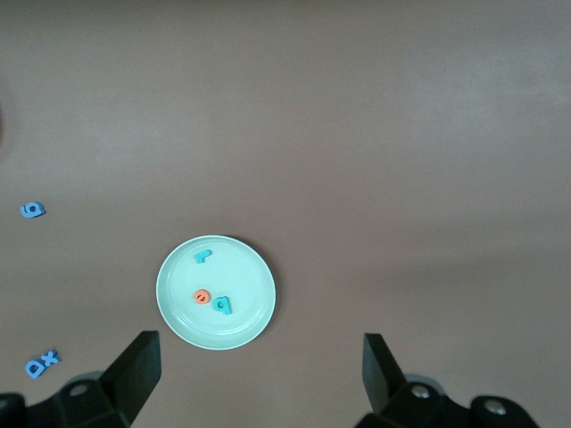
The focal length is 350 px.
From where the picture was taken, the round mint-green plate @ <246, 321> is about 59cm away.
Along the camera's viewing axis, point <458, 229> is 57cm out.
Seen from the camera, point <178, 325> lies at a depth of 59cm.
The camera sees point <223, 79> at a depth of 54cm.
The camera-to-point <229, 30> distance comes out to 53cm.
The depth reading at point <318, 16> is 53cm.
